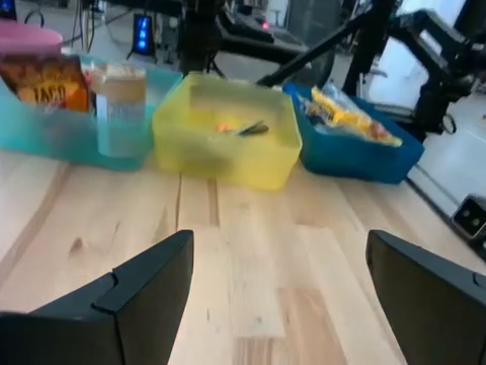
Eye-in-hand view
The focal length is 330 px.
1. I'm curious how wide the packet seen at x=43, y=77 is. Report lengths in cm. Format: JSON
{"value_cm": 5.4}
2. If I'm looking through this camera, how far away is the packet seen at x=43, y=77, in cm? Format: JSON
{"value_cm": 36.1}
